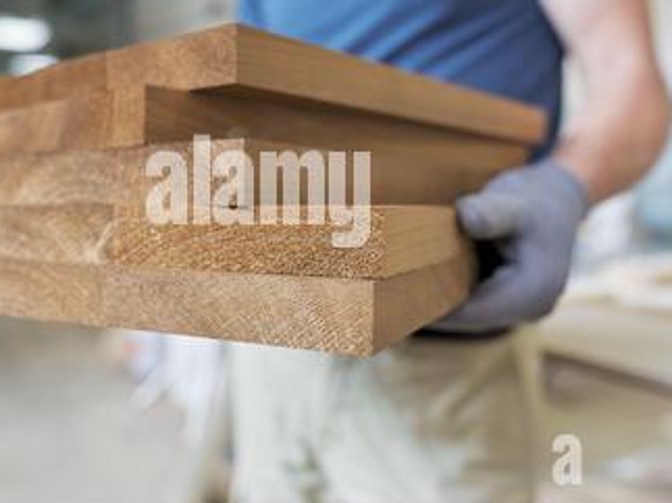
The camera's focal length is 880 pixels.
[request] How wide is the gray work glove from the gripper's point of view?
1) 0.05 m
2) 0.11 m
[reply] 2)
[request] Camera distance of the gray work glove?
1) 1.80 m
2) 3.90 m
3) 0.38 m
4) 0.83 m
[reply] 4)
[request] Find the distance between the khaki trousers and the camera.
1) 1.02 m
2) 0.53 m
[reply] 1)
